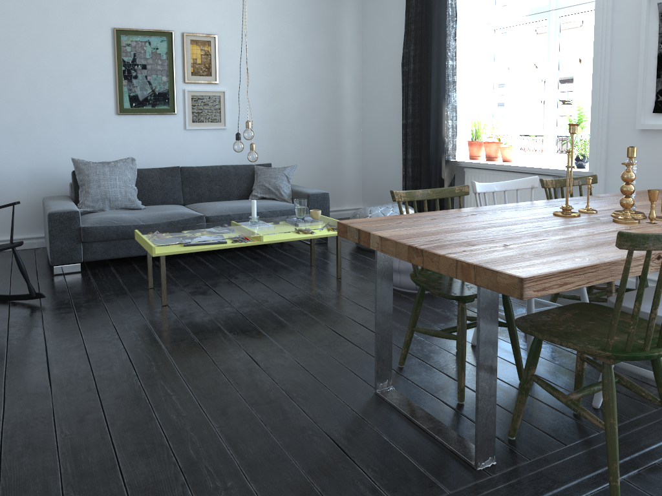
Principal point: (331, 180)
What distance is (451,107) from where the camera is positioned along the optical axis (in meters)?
5.14

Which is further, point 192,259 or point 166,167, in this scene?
point 166,167

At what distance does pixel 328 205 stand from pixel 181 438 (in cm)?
338

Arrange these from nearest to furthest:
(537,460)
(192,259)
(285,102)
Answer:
(537,460) < (192,259) < (285,102)

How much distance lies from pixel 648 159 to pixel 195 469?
328 centimetres

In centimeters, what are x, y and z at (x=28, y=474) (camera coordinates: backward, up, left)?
(-185, -95, 98)

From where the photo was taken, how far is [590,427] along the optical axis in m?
2.11

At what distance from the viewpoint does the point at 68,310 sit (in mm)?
3465

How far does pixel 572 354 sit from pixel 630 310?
0.76 meters

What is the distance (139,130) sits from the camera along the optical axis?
556cm

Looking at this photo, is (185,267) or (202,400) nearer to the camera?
(202,400)

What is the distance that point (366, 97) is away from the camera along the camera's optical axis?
21.8 ft

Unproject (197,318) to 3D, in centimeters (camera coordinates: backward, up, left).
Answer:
(-329, -80, 77)

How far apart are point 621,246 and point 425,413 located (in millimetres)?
1036

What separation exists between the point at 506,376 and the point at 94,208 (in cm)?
360

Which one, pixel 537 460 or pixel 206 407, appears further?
pixel 206 407

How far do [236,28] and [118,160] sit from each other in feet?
6.16

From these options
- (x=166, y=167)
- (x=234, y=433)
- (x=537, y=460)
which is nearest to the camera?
(x=537, y=460)

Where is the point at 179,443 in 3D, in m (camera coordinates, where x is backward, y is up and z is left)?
(-2.02, -0.94, 0.54)

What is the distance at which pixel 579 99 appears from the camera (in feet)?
15.4

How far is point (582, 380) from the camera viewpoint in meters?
2.16

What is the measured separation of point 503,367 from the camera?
8.61 ft

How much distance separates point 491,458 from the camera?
1879 mm
